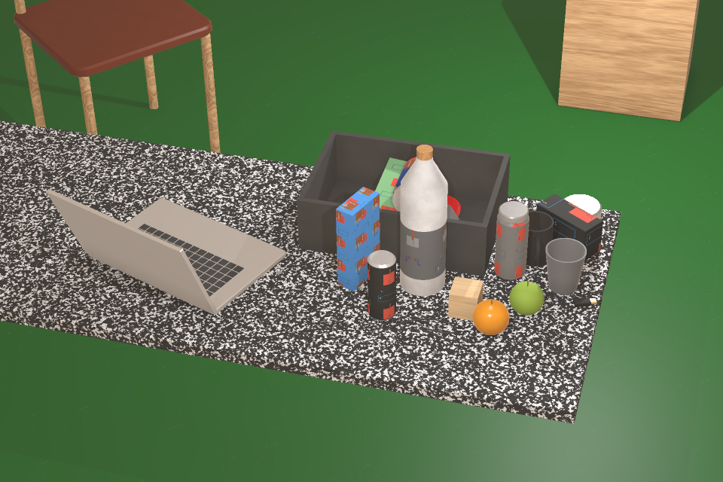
range to the box at (573, 223) (metres): 2.83
Euclidean distance the box at (573, 223) to the spot at (565, 125) (metres): 1.65
Distance (the laptop at (166, 263), the spot at (135, 218)) (metres): 0.34
the laptop at (166, 263) camera distance (metres): 2.66
less depth (the spot at (472, 116) vs the can at (382, 285)): can at (382, 285)
the spot at (565, 125) behind the spot at (435, 196) (depth) (metres): 1.80
